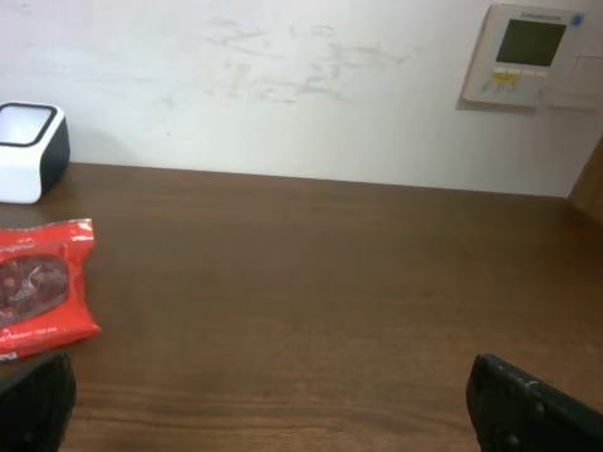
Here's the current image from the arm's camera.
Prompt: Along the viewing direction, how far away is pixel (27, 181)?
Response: 17.6 in

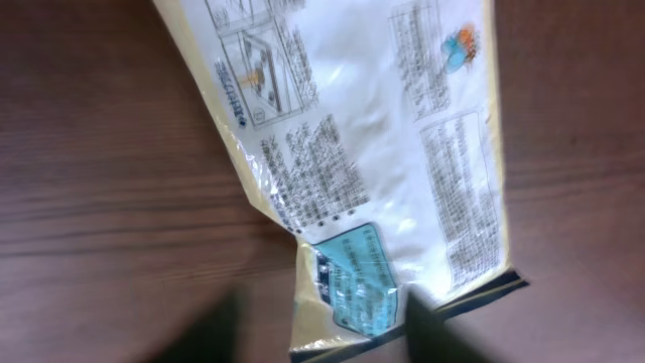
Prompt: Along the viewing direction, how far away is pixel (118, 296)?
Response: 6.4 in

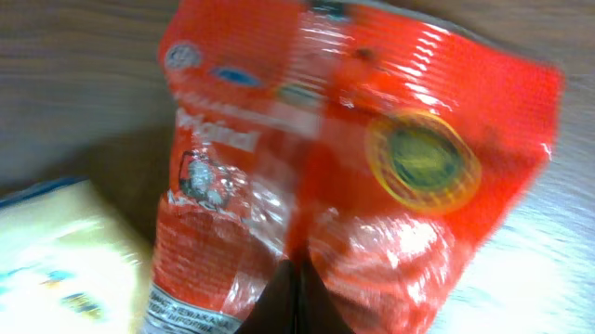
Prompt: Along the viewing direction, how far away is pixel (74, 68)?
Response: 4.7 in

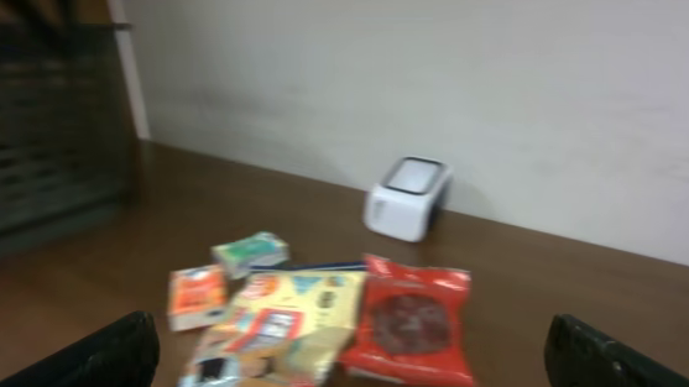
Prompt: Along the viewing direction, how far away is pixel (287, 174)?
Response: 32.5 in

